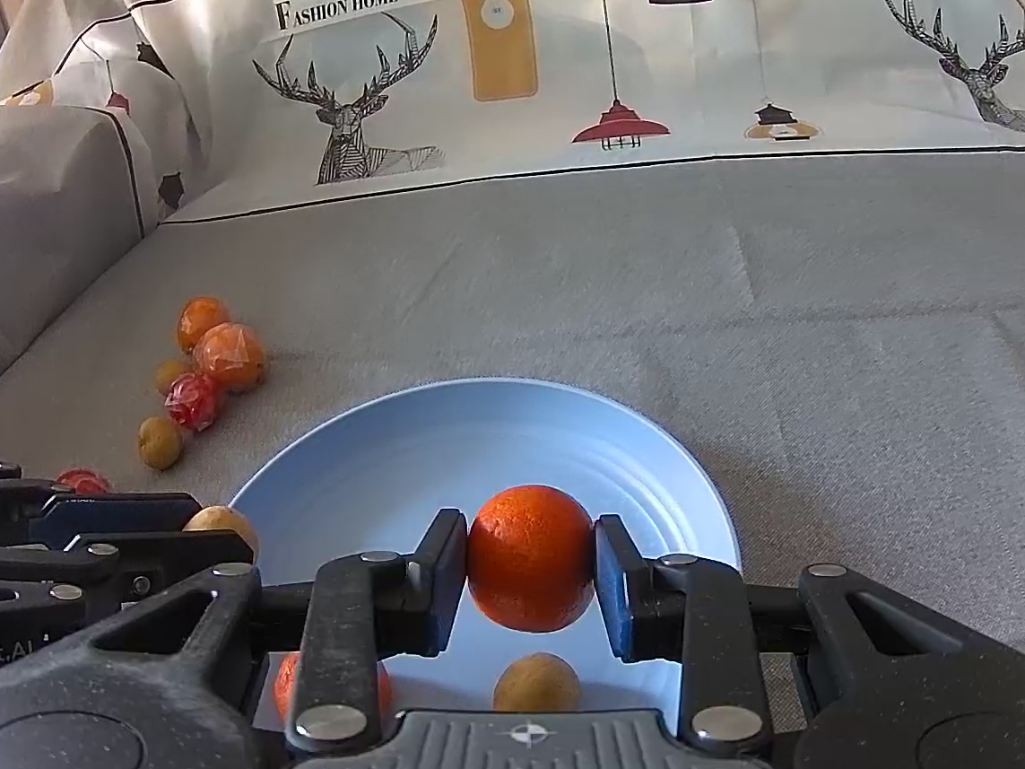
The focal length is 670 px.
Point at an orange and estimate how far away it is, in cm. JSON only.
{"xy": [529, 544], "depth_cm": 13.6}
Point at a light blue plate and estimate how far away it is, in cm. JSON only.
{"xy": [365, 483], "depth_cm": 27.5}
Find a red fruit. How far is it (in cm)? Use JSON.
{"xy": [195, 402], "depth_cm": 32.1}
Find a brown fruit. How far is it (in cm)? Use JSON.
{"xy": [539, 681], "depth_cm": 18.0}
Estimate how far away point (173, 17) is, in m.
0.55
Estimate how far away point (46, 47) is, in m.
0.56
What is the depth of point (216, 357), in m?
0.34
